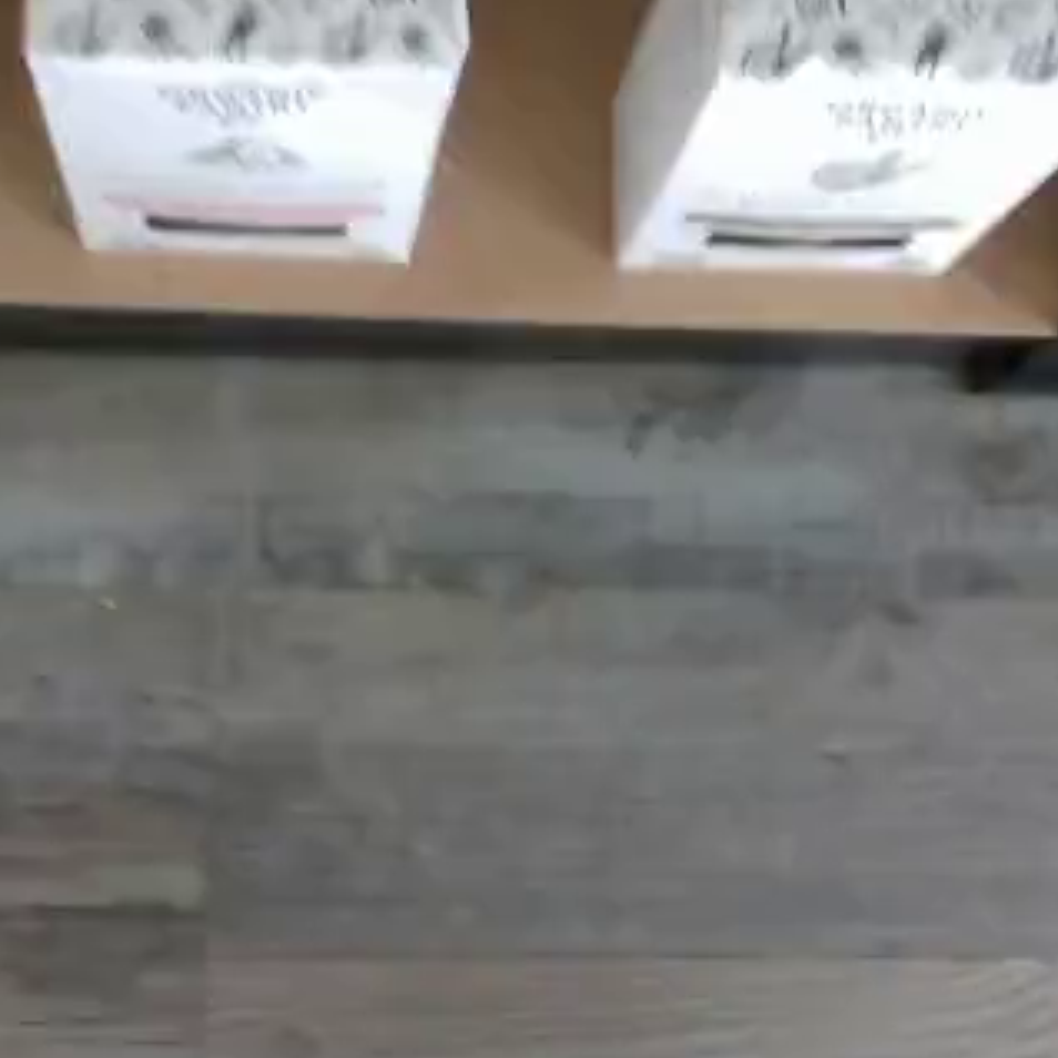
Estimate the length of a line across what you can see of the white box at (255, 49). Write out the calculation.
True size ≈ 12.0 cm
Opposite edges: (27, 41), (463, 57)
Size in pixels = √((463 − 27)² + (57 − 41)²) = 436 px
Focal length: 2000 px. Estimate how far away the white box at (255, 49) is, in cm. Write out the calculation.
Distance = focal length × true size / size in pixels = 2000 × 12.0 / 436 = 55.0 cm
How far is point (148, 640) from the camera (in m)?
0.783
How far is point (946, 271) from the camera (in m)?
0.741
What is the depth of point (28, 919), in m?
0.765
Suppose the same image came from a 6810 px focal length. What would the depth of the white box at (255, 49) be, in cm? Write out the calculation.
Distance = focal length × true size / size in pixels = 6810 × 12.0 / 436 = 187.4 cm
